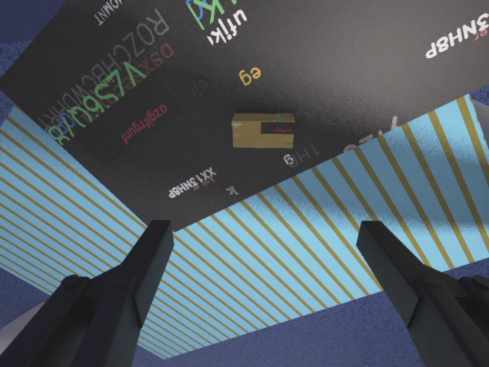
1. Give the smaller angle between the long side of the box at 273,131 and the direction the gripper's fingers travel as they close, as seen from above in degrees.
2
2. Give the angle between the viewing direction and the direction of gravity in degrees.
34
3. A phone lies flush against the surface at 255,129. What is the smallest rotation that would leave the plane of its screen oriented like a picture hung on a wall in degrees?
90
